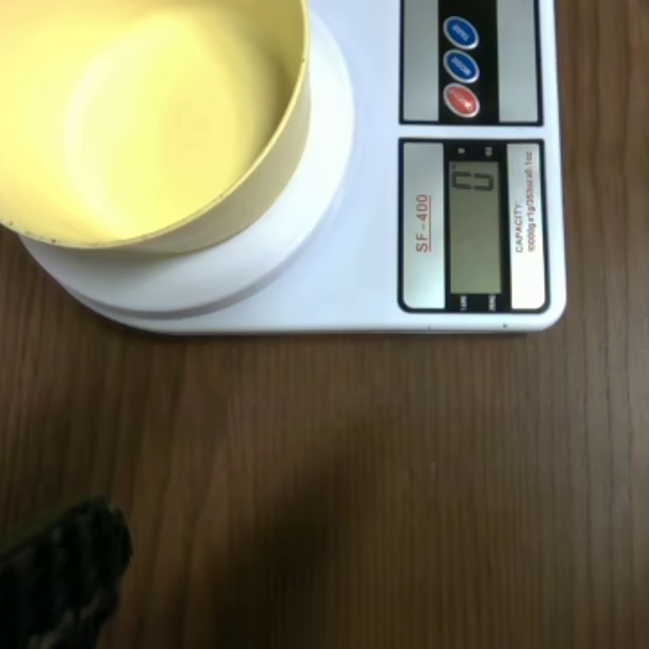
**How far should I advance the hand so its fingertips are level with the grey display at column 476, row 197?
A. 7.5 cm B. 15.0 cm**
B.

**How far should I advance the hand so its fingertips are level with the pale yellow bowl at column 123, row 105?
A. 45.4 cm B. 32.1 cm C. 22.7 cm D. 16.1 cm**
D.

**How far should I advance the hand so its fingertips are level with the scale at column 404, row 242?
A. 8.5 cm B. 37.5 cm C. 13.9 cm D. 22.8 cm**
C.

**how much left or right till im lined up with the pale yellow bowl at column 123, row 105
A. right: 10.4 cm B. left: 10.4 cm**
B.

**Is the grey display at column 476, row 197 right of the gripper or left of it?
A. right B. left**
A.

